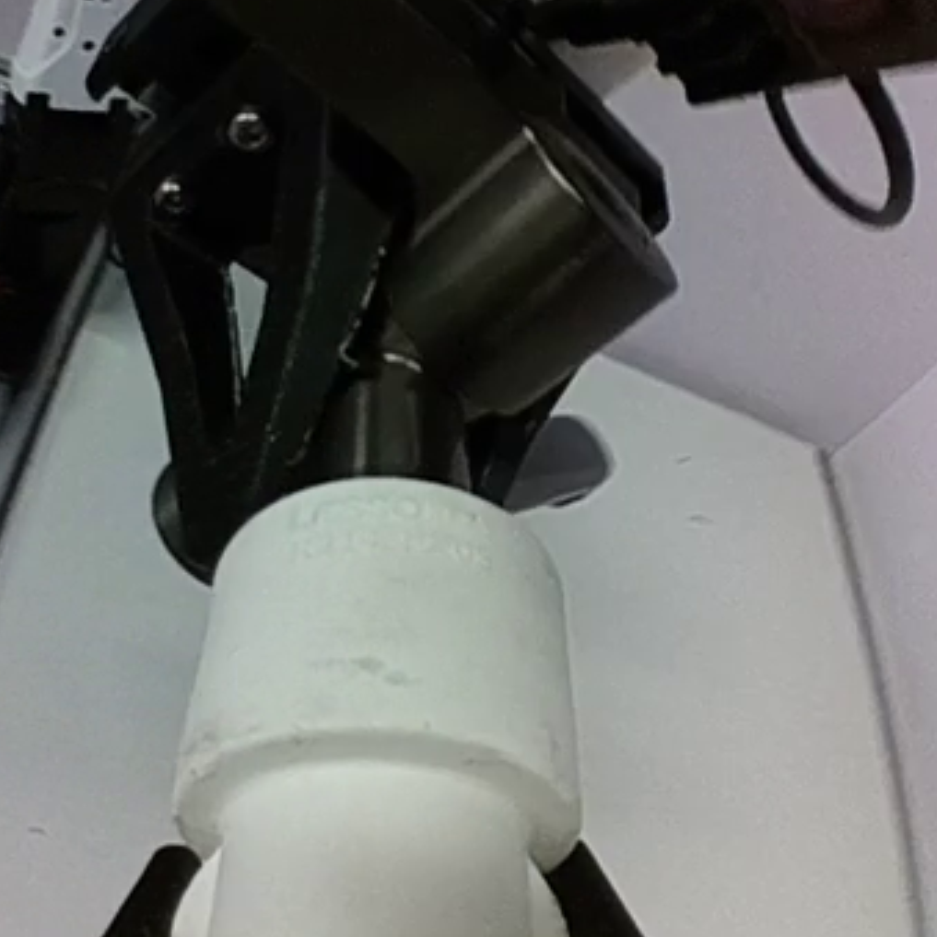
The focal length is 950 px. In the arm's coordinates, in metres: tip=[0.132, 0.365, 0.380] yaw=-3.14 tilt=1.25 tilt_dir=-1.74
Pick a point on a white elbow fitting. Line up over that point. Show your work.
White elbow fitting: at (377, 764)
Spot straight below the gripper: (393, 876)
Error right in the image ≈ -0.017 m
Error up in the image ≈ 0.001 m
Image right, in the arm's axes = (cos(yaw), sin(yaw)) = (cos(-3.14), sin(-3.14)) = (-1.000, -0.002)
Image up, in the arm's axes = (-sin(yaw), cos(yaw)) = (0.002, -1.000)
Move = error right · image right + error up · image up = -0.017 · (-1.000, -0.002) + 0.001 · (0.002, -1.000) = (0.017, -0.001) m
Goal = tip + move = (0.132, 0.365) + (0.017, -0.001) = (0.149, 0.364) m
Distance to move = √(0.017² + (-0.001)²) = 0.017 m
Lined up to begin with (within 0.02 m)? 0.017 < 0.02, so yes
